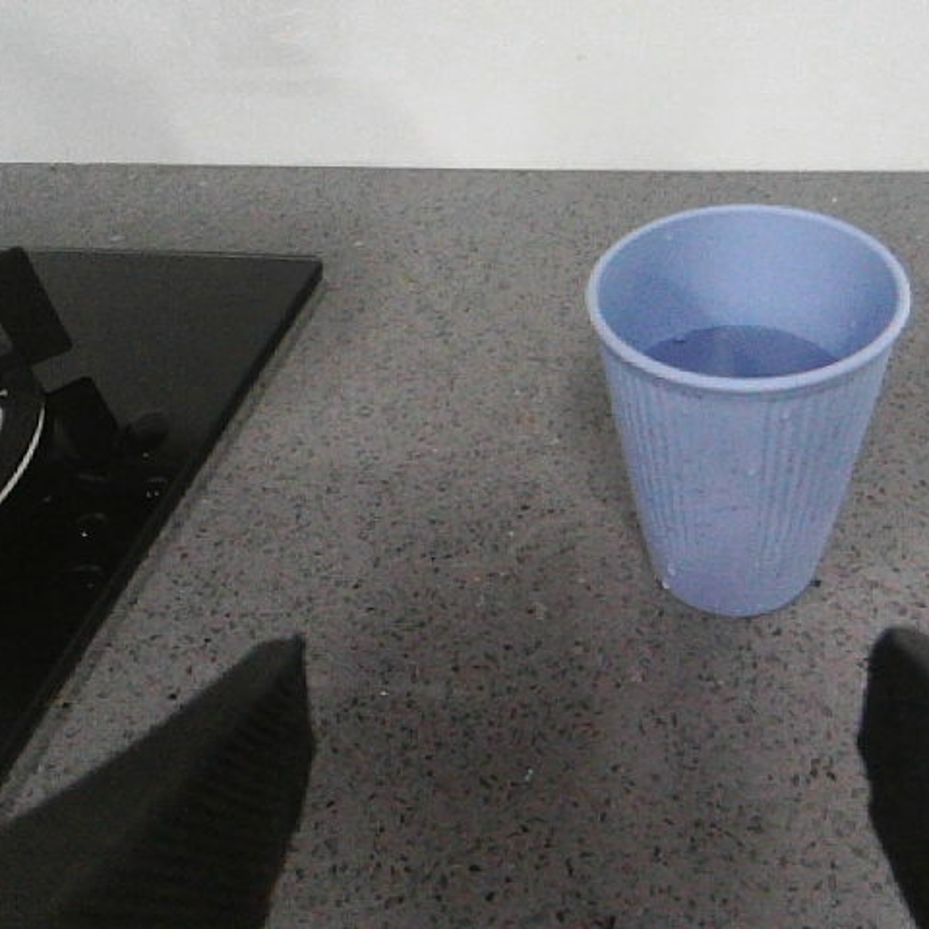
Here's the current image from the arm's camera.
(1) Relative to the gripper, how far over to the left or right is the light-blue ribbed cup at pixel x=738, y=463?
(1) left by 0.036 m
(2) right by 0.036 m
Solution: (2) right by 0.036 m
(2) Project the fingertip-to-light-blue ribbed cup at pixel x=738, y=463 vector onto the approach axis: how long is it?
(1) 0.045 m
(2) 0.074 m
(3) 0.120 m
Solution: (3) 0.120 m
